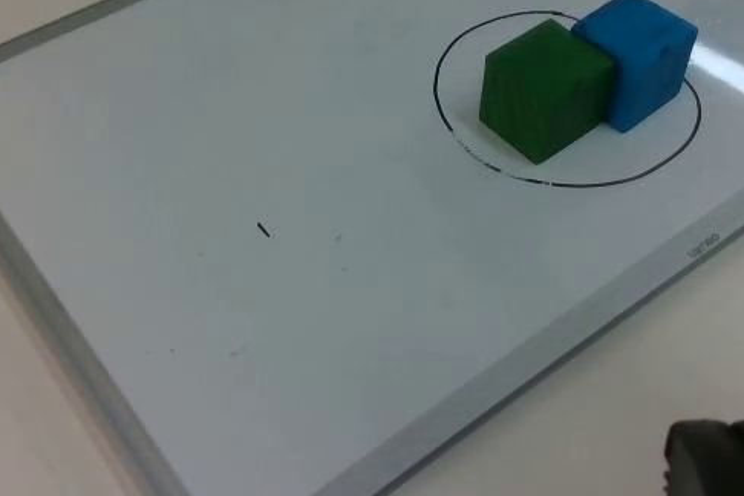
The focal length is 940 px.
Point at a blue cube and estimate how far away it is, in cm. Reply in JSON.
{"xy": [648, 42], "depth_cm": 51.5}
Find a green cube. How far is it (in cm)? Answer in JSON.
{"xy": [548, 80], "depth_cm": 50.0}
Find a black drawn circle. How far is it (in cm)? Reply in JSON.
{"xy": [698, 115], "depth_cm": 54.9}
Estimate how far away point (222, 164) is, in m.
0.537
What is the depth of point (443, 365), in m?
0.445
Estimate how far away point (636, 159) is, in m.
0.527
